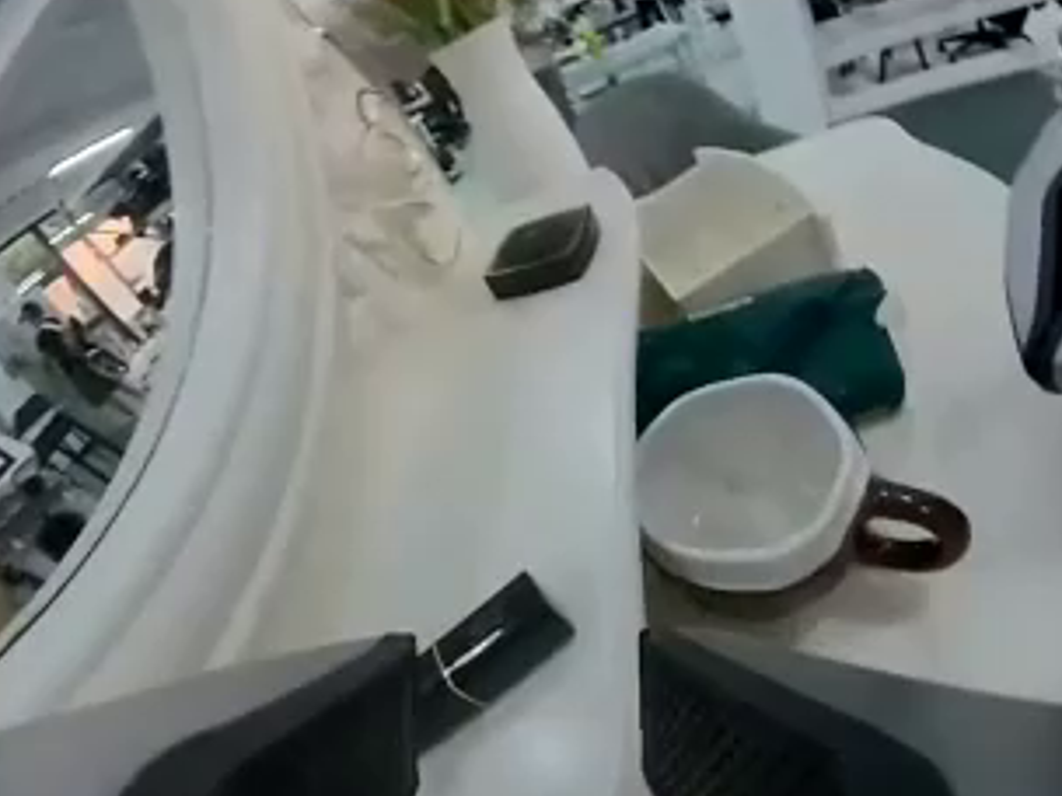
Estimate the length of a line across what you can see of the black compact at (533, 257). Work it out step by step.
Real size ≈ 7.4 cm
Edge pixels: (486, 273), (598, 236)
Size in pixels = √((598 − 486)² + (273 − 236)²) = 118 px
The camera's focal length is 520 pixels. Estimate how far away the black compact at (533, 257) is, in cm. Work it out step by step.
Depth = focal length × real size ÷ size in pixels = 520 × 7.4 ÷ 118 = 32.6 cm
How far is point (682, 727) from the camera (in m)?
0.08
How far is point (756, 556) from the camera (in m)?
0.17
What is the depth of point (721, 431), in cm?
22.7
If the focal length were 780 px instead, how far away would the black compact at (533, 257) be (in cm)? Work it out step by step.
Depth = focal length × real size ÷ size in pixels = 780 × 7.4 ÷ 118 = 48.9 cm
